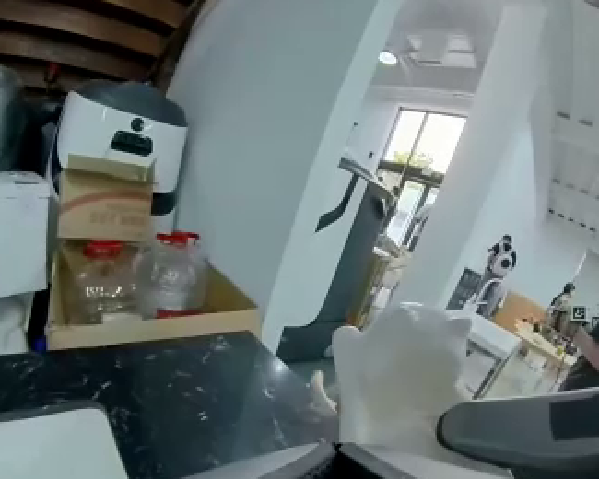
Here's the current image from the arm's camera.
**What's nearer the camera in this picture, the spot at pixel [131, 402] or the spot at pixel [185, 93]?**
spot at pixel [131, 402]

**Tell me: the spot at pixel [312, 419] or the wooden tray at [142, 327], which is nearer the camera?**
spot at pixel [312, 419]

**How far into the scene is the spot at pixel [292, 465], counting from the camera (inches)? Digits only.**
2.8

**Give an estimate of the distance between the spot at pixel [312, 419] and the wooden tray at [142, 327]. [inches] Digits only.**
18.7

